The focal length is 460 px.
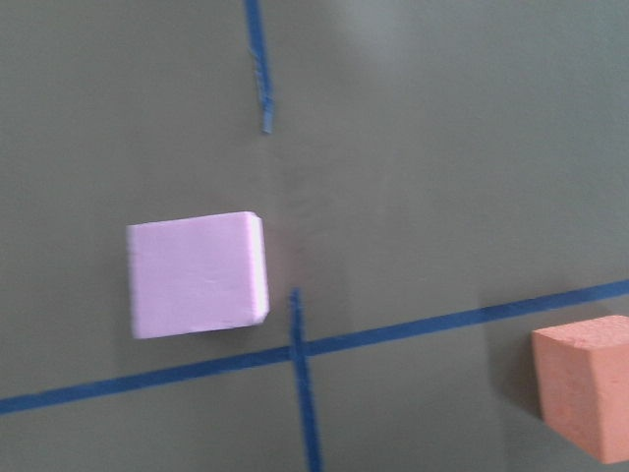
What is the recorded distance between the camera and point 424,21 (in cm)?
30.8

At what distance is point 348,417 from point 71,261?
20.3 centimetres

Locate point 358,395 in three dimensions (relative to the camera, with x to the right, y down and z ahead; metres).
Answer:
(0.028, 0.102, 0.294)

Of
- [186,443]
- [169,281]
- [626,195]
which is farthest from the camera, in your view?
[626,195]

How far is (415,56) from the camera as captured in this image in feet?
1.006

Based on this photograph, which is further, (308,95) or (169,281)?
(308,95)

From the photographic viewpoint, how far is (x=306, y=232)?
11.73 inches

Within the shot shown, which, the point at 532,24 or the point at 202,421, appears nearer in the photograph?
the point at 202,421

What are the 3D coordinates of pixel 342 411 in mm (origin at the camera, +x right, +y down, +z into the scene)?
(18, 111, 293)

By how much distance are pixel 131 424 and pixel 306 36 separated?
0.900 ft

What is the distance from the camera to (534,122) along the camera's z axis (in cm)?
30.8

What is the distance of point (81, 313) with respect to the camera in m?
0.288

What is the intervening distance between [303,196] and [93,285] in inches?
5.71

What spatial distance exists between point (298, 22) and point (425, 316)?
0.212 metres

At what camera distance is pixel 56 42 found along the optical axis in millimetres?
295

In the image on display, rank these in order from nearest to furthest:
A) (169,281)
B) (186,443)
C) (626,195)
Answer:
(169,281) → (186,443) → (626,195)

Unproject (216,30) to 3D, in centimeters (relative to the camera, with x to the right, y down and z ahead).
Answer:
(-6.4, -13.6, 30.1)

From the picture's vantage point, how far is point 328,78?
0.303m

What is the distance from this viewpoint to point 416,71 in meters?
0.306

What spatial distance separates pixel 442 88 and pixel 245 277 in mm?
185

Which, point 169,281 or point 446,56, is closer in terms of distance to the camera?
point 169,281

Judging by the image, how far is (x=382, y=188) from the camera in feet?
0.990

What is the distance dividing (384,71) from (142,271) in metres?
0.200
